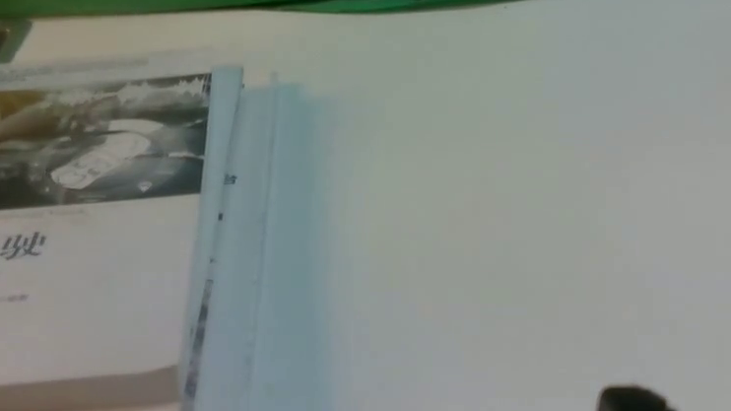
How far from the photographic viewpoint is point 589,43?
1.484 feet

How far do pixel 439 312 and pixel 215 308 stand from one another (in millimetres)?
74

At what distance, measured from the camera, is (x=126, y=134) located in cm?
33.8

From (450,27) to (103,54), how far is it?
7.28 inches

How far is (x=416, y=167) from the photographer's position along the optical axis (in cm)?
37.2

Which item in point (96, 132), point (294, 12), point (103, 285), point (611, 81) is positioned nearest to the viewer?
point (103, 285)

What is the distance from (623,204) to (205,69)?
18.0 centimetres

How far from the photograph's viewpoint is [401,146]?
1.268ft

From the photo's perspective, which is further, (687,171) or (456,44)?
(456,44)

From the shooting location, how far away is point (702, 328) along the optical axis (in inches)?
11.04

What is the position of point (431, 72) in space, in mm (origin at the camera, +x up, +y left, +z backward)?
(66, -32, -442)

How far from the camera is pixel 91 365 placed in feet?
0.773

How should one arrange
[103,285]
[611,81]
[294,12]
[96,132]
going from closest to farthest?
[103,285] < [96,132] < [611,81] < [294,12]

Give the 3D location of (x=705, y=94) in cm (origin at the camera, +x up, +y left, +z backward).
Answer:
(5.0, -15.4, -40.2)

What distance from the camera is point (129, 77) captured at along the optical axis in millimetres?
380

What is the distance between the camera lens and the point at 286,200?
36.0 cm

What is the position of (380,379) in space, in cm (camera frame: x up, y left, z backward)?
(-5.4, -0.5, -27.4)

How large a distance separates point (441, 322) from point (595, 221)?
7.9 cm

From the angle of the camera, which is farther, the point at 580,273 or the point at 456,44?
the point at 456,44

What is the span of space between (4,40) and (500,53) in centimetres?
26.9

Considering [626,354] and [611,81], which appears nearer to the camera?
[626,354]

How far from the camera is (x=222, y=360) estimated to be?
27.6cm

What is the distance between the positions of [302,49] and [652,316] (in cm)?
25.7
